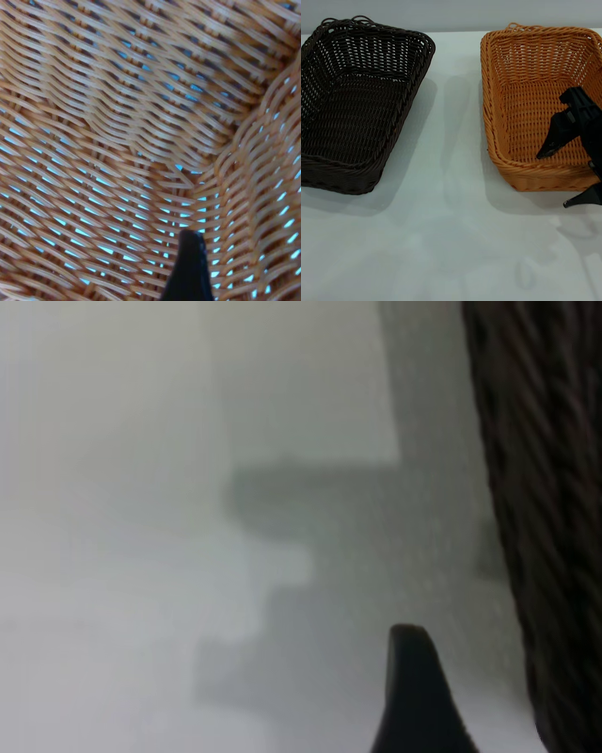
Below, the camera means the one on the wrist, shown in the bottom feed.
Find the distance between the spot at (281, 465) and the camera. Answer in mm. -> Its depth is about 238 millimeters.
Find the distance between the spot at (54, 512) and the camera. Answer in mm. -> Its depth is about 244 millimeters.
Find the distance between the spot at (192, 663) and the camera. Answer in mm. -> Its depth is about 239 millimeters.
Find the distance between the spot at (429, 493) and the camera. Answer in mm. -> Its depth is about 233 millimeters.
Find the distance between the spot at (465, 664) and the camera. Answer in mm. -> Its depth is about 232 millimeters.
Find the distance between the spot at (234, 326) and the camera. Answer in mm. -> Its depth is about 239 millimeters.
